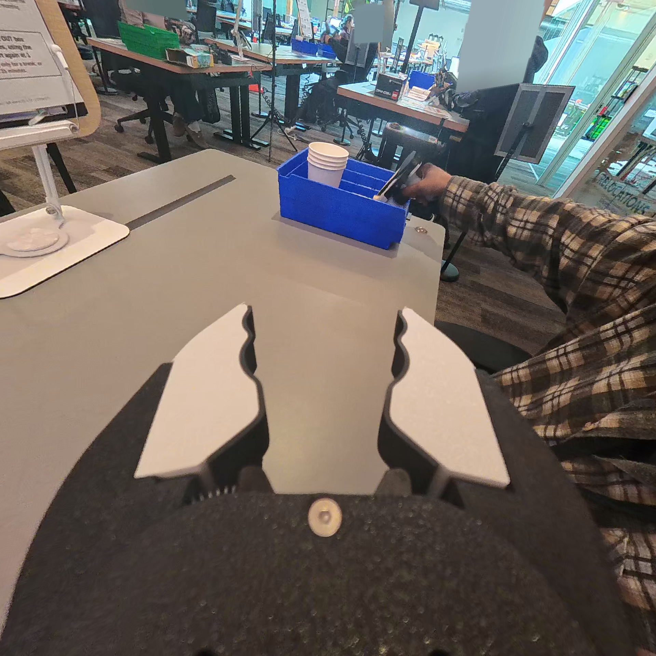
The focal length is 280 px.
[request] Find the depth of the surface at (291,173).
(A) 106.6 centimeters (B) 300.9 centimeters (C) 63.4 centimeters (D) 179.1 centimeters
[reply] (C)
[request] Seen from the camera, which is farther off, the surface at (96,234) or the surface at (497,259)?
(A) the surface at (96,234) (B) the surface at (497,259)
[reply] (B)
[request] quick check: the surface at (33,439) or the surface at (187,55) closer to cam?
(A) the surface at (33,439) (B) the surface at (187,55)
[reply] (A)
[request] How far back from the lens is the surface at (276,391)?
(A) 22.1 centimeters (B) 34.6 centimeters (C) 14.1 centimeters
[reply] (B)
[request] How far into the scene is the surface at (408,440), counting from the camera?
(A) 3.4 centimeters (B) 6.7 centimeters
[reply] (B)
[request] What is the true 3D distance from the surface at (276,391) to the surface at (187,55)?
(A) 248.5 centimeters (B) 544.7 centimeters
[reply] (A)
